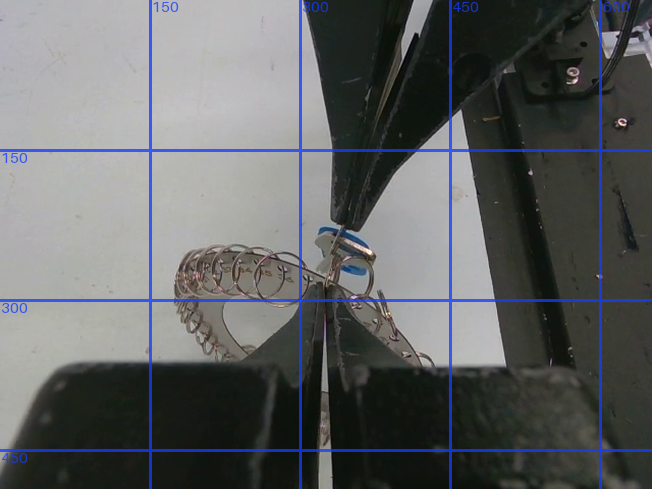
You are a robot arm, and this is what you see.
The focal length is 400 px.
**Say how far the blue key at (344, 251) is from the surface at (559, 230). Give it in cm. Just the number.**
20.8

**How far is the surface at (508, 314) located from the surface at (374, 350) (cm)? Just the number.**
22.5

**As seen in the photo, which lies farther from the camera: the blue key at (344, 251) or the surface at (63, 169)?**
surface at (63, 169)

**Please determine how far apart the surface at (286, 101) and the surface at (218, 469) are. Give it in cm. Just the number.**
35.4

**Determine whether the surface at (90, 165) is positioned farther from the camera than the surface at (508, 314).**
yes

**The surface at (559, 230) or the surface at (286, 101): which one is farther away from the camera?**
surface at (286, 101)

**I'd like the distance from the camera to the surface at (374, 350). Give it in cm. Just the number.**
8.6

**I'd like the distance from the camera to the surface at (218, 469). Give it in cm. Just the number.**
3.0

